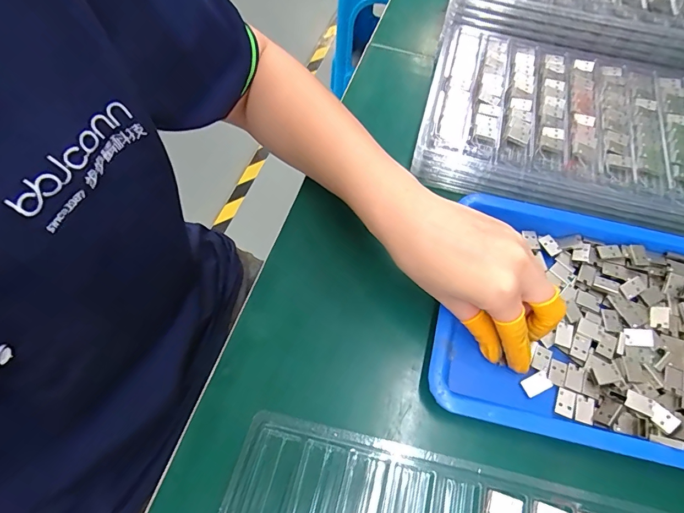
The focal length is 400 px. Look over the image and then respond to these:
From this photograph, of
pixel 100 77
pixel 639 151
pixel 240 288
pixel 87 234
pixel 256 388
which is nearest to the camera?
pixel 100 77

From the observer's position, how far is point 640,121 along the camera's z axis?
0.33 m

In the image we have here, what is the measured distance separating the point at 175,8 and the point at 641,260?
14.58 inches

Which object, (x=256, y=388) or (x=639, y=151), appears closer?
(x=256, y=388)

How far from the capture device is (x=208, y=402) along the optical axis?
27.5 cm

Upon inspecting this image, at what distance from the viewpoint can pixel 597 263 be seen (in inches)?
11.74

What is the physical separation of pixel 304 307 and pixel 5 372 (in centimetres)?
16.5

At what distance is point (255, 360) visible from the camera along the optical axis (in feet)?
0.94

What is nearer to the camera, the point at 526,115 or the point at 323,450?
the point at 323,450

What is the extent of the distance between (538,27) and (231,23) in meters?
0.29

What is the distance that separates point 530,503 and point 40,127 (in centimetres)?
33.2

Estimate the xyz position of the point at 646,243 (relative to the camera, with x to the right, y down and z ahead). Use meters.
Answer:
(0.243, -0.011, 0.295)

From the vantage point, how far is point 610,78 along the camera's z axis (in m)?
0.35

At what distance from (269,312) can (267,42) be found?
22.6cm

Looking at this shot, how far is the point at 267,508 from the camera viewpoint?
0.24m

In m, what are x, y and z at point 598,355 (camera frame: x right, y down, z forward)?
(0.182, 0.071, 0.265)

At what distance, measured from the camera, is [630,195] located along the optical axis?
11.61 inches

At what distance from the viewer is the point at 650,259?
292mm

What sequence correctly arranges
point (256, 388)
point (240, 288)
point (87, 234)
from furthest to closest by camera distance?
point (240, 288) > point (256, 388) > point (87, 234)

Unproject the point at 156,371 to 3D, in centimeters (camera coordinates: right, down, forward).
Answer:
(-14.6, 9.2, 33.6)

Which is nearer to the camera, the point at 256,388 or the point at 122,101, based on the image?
the point at 122,101

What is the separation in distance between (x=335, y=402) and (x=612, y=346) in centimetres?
20.0

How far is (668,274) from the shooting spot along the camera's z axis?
28.8cm
